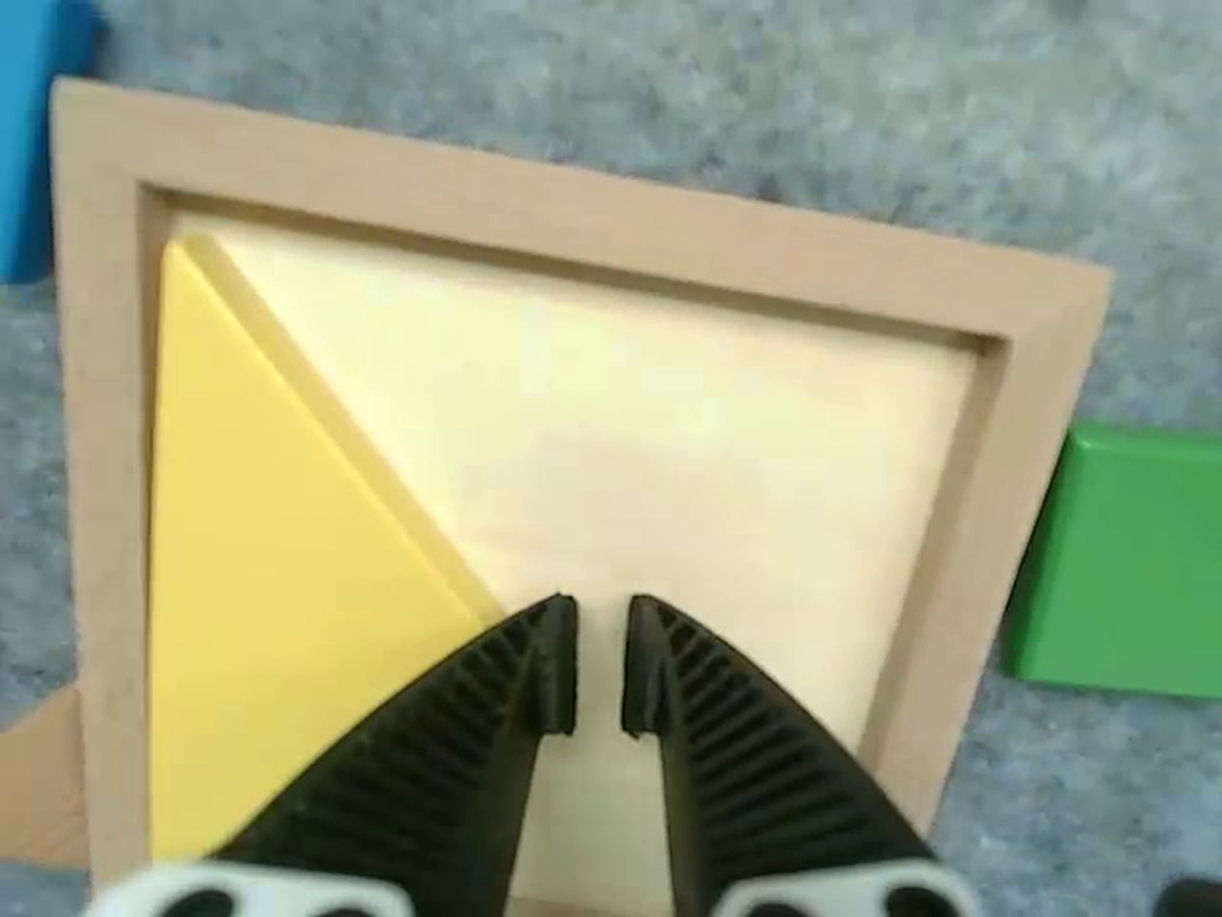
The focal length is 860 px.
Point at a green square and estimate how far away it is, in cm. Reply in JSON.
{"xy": [1117, 591], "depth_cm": 10.9}
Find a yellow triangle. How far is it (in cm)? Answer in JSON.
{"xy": [308, 591], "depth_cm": 11.2}
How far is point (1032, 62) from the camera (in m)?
0.10
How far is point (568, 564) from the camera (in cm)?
11.9
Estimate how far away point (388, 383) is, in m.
0.11
